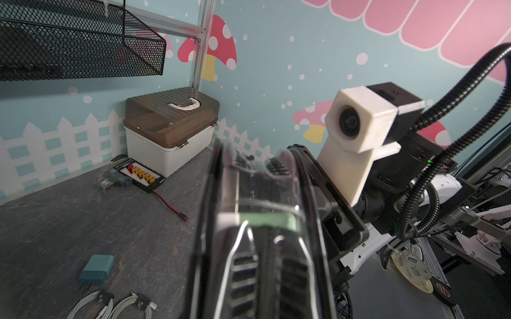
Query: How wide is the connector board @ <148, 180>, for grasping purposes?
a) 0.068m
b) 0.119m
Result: a)
